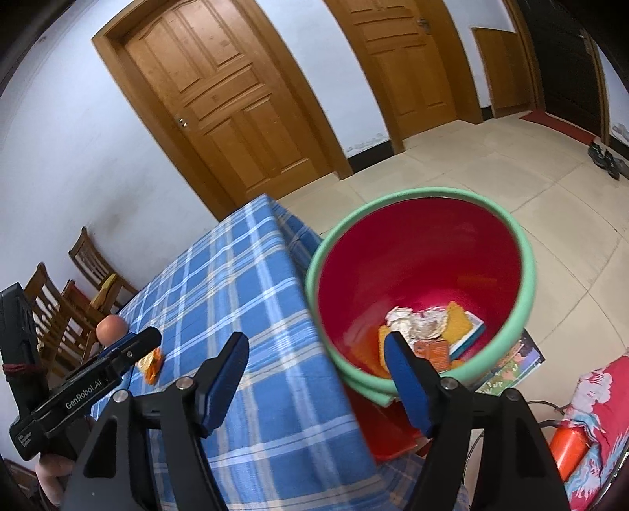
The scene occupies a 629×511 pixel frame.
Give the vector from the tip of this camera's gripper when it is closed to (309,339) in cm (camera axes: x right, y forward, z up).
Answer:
(-0.6, 6.4, -1.8)

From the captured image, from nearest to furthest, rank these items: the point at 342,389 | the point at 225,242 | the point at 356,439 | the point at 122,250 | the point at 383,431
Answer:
the point at 356,439
the point at 342,389
the point at 383,431
the point at 225,242
the point at 122,250

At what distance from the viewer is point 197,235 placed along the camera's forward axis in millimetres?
1604

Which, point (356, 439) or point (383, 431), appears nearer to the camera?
point (356, 439)

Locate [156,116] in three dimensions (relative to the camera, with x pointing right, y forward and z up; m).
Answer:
(-0.986, 1.015, 0.972)

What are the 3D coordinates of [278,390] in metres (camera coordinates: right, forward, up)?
(-0.029, 0.173, -0.092)

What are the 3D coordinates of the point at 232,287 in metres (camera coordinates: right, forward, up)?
(-0.104, 0.290, -0.018)

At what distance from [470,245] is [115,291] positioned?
6.763 ft

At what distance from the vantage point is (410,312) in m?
0.399

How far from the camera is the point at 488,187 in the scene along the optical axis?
0.936 metres

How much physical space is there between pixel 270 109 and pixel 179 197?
85.9 centimetres

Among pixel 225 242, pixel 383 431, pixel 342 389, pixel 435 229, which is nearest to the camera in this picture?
pixel 342 389

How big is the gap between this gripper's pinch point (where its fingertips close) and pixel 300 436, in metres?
0.078

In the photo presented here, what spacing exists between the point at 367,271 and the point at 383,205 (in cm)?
10.1

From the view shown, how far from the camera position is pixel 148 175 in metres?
1.215

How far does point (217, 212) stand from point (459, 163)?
5.279ft

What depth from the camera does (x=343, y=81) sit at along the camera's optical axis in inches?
44.27

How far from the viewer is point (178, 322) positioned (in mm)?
304

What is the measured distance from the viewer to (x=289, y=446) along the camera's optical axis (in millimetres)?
137

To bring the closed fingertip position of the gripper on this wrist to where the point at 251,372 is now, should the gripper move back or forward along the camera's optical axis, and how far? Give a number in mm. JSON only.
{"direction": "forward", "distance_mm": 65}

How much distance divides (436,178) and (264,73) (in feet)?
4.197

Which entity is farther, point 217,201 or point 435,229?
point 217,201

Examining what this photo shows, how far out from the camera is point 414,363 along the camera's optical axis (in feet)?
0.281

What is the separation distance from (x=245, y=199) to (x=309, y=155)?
0.587 metres

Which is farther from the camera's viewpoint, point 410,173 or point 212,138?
point 212,138

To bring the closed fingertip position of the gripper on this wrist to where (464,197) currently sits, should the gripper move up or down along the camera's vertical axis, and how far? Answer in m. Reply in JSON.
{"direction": "up", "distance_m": 0.123}

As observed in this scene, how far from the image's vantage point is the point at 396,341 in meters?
0.102
